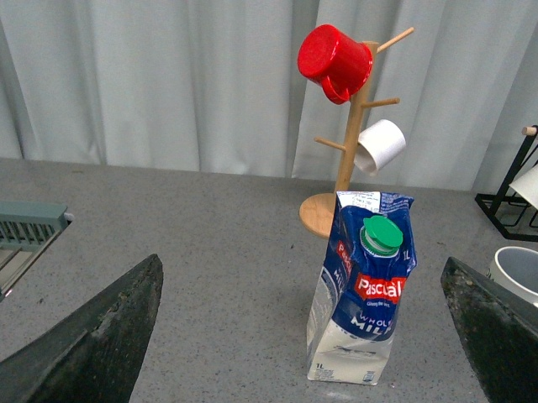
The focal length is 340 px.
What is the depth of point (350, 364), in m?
0.33
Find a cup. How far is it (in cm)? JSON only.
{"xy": [382, 142], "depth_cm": 51.3}
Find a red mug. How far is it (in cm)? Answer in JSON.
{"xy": [333, 60], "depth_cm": 39.1}
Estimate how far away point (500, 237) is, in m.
0.59
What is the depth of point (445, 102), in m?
0.61
